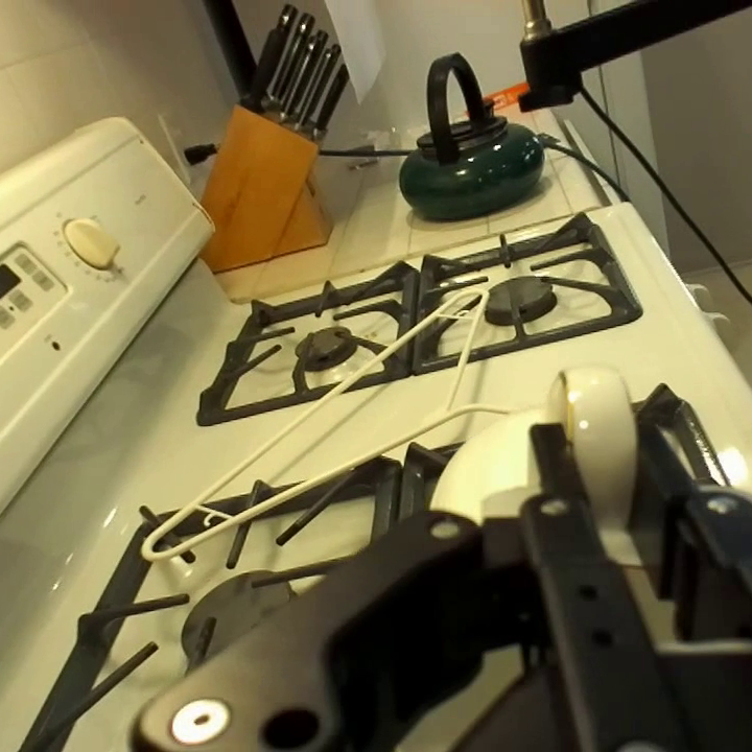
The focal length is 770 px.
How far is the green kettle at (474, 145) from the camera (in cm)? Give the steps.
Physical size ≈ 18.8 cm
Edges: (428, 132), (543, 166)
Size in the image = √((543 - 428)² + (166 - 132)²) = 120 px
Depth = focal length · physical size / size in the image = 770 · 18.8 / 120 = 120.6 cm
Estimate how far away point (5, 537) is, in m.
0.65
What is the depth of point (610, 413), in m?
0.16
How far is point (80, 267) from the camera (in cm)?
76.9
